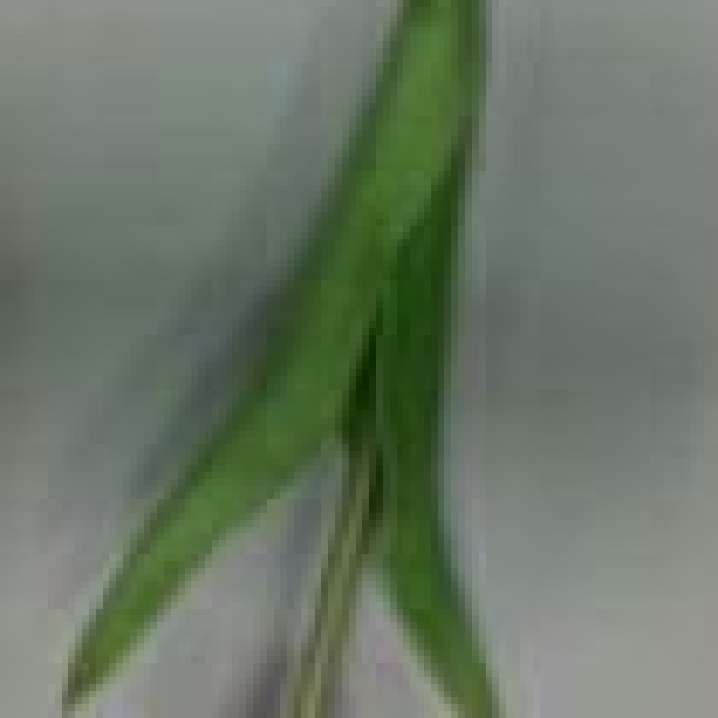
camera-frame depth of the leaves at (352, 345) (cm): 13.0
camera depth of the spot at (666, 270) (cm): 14.6
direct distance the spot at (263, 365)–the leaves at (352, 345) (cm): 1.4
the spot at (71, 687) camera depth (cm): 14.5
